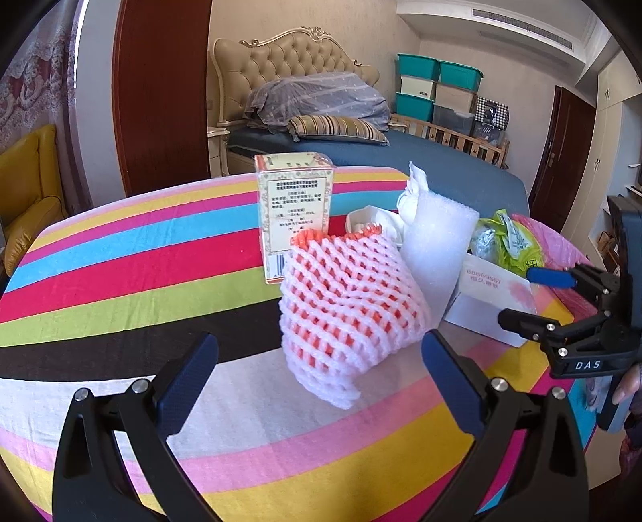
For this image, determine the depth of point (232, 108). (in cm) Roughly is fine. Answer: 153 centimetres.
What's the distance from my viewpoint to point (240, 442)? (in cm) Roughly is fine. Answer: 11 centimetres.
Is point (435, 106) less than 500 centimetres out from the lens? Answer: Yes.
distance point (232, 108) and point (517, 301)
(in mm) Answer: 2015 millimetres.
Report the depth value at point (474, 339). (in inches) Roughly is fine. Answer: 7 inches.
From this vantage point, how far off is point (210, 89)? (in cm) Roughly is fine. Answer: 137 centimetres.
